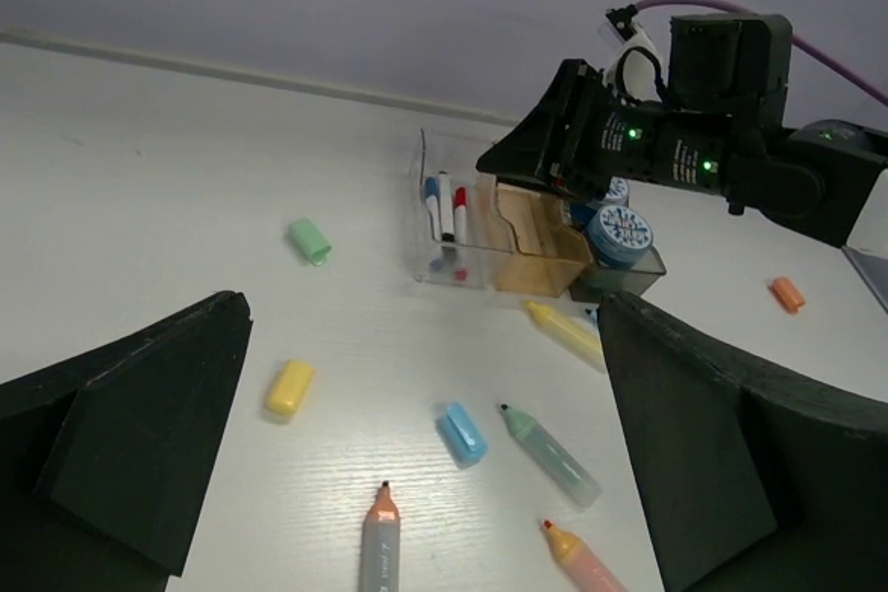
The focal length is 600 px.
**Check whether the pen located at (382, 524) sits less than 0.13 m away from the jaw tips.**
nope

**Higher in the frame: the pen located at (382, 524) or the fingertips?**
the fingertips

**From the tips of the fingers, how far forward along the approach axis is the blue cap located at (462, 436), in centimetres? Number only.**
8.7

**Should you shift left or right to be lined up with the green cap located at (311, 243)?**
left

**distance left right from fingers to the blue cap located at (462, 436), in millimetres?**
right: 20

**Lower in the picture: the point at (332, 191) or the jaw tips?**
the jaw tips

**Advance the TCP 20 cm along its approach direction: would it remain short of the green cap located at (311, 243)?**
yep

